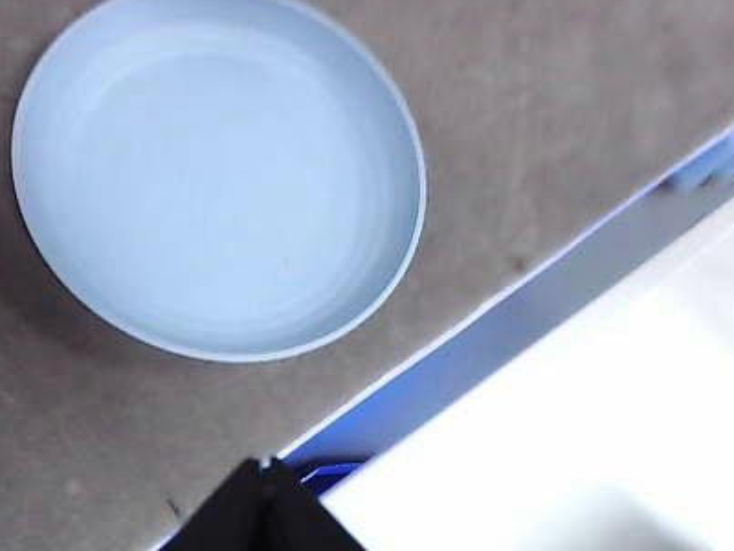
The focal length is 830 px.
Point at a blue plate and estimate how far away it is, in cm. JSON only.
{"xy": [221, 179], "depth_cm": 41.2}
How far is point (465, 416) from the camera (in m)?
0.477
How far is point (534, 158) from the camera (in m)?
0.461
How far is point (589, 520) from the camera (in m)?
0.451
